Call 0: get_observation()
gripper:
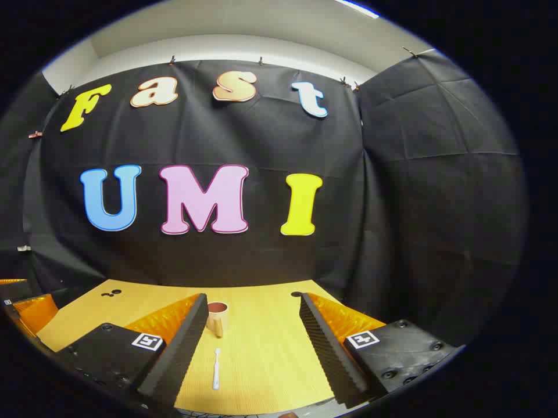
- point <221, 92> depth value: 0.689 meters.
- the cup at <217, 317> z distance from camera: 0.415 meters.
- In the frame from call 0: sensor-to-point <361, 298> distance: 0.788 meters.
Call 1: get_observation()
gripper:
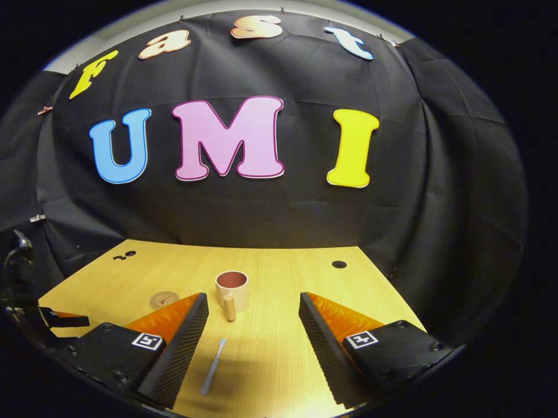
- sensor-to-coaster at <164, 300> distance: 0.373 meters.
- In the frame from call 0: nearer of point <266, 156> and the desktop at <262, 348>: The desktop at <262, 348>.
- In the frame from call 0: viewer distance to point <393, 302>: 0.640 meters.
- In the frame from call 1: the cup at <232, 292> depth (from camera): 0.341 meters.
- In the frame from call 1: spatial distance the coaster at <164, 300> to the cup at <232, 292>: 0.225 meters.
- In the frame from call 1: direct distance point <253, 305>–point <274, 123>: 0.587 meters.
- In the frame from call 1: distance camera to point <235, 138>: 0.532 meters.
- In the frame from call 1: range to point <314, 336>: 0.093 meters.
